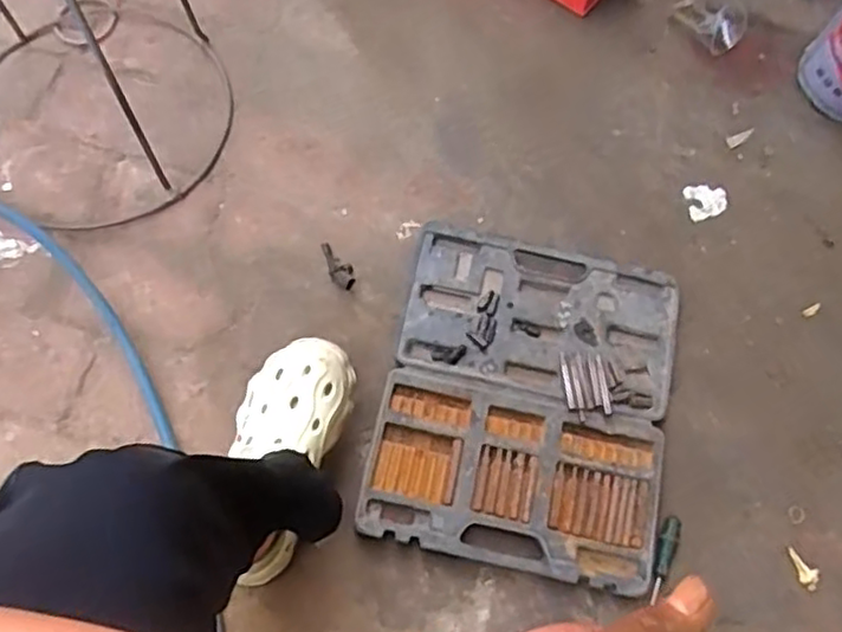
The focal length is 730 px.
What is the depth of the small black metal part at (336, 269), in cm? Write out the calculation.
Opposite edges: (321, 247), (356, 280)
Physical span ≈ 6.2 cm
Span in the image = √((356 − 321)² + (280 − 247)²) = 48 px
Distance from the camera = focal length × physical span ÷ span in the image = 730 × 6.2 ÷ 48 = 94.3 cm
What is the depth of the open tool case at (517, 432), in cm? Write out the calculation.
Opposite edges: (571, 252), (501, 567)
Physical span ≈ 39.2 cm
Span in the image = √((571 − 501)² + (567 − 252)²) = 323 px
Distance from the camera = focal length × physical span ÷ span in the image = 730 × 39.2 ÷ 323 = 88.6 cm
